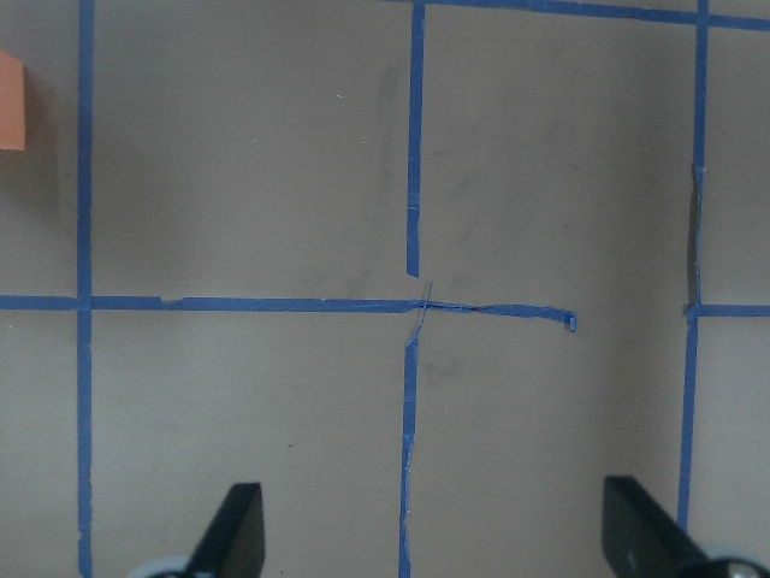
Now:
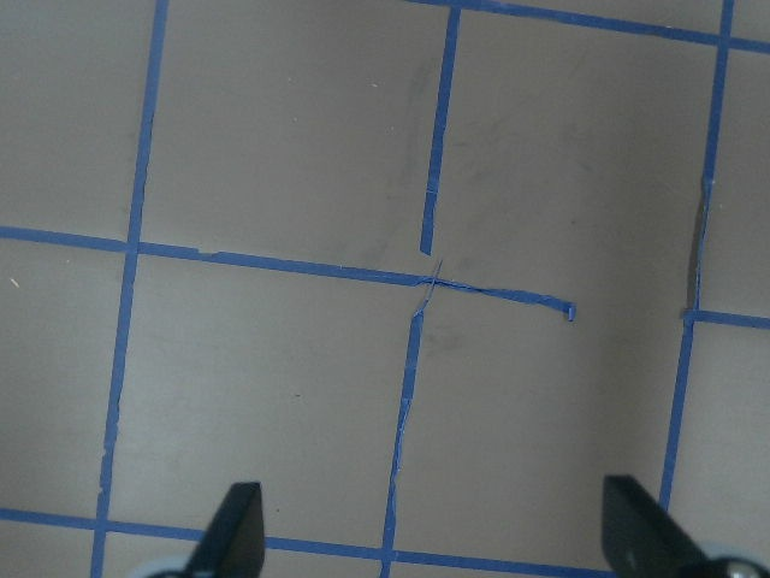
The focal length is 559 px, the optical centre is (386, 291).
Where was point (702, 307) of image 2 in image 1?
[704, 301]
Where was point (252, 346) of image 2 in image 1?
[233, 398]
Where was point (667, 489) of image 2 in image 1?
[684, 494]
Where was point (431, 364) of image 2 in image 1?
[431, 394]
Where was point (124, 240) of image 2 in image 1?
[74, 296]
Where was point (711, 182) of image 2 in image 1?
[702, 170]
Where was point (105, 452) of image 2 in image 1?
[80, 535]
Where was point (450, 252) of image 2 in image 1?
[439, 271]
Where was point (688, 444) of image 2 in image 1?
[702, 444]
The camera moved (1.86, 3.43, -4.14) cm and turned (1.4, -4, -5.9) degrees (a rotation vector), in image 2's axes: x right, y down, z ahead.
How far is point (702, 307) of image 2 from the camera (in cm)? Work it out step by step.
In image 1: (704, 301)
Lens distortion: small
Corrected for the turn = (704, 301) rotated by (-1.4, 4, 5.9) degrees = (755, 352)
Shift in x = 755 − 702 = 53 px
Pixels from centre = 755 − 386 = 369 px
Depth = (focal length × move right − pixels from centre × move ahead) ÷ shift = (559 × 1.86 − 369 × (-4.14)) ÷ 53 = (1039.74 − (-1527.66)) ÷ 53 = 2567.4 ÷ 53 = 48.4 cm
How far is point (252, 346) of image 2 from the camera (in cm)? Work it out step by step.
In image 1: (233, 398)
Lens distortion: small
Corrected for the turn = (233, 398) rotated by (-1.4, 4, 5.9) degrees = (263, 396)
Shift in y = 396 − 346 = 50 px
Pixels from centre = 396 − 291 = 105 px
Depth = (focal length × move down − pixels from centre × move ahead) ÷ shift = (559 × 3.43 − 105 × (-4.14)) ÷ 50 = (1917.37 − (-434.7)) ÷ 50 = 2352.07 ÷ 50 = 47.0 cm
